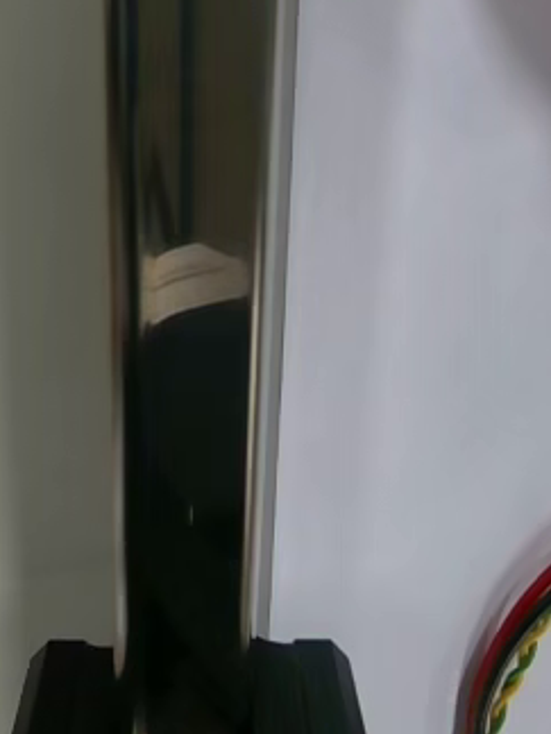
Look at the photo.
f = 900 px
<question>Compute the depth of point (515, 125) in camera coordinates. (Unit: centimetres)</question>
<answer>I'd estimate 10.5 centimeters.</answer>
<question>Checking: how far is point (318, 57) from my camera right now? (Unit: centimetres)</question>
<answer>9.4 centimeters, roughly.</answer>
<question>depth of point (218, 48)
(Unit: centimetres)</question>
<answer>Somewhere near 6.4 centimeters.</answer>
